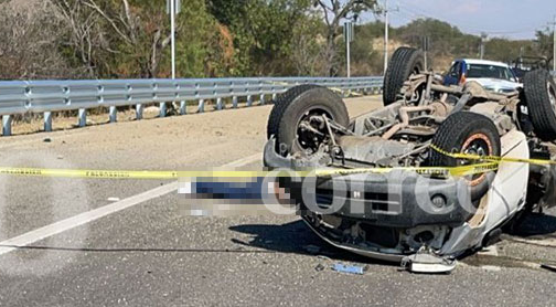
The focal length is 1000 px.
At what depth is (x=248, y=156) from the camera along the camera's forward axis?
17.7m

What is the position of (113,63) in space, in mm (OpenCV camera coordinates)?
(-5711, -3128, 35678)

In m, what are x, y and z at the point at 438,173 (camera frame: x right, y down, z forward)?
(1.26, 0.16, 7.77)

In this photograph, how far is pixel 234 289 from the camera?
24.3ft

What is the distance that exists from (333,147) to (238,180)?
431cm

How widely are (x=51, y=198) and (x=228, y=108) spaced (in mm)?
23410

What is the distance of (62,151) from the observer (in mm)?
17136

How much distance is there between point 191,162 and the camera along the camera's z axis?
53.2 ft

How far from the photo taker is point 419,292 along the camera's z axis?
24.3 ft

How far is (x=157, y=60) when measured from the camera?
36.3 metres

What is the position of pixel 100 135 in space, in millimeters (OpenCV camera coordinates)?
(-3611, -368, 20982)

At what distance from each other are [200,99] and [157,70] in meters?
4.73

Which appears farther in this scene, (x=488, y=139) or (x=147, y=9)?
(x=147, y=9)

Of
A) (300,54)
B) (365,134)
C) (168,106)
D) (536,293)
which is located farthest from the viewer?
(300,54)

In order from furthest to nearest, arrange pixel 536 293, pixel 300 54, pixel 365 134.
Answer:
pixel 300 54
pixel 365 134
pixel 536 293

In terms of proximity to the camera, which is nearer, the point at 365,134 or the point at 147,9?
the point at 365,134

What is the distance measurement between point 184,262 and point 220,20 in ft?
166

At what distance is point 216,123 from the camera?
26883mm

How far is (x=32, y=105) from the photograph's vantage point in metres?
20.6

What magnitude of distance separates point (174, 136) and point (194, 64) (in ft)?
59.9

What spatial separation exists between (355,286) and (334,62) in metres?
63.7

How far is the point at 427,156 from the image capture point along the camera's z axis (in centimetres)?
823

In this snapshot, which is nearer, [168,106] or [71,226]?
[71,226]
